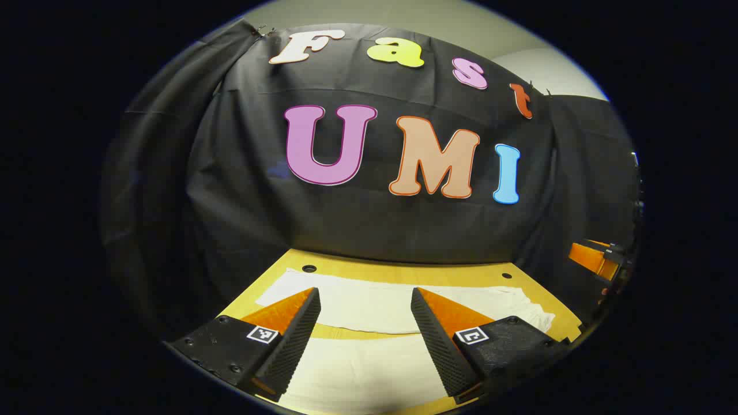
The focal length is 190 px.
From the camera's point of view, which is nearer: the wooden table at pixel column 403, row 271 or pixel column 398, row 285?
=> Pixel column 398, row 285.
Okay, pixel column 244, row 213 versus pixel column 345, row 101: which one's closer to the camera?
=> Pixel column 345, row 101.
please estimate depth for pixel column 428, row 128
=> 54.1 centimeters.
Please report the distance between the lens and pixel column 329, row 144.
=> 56.7 centimeters.
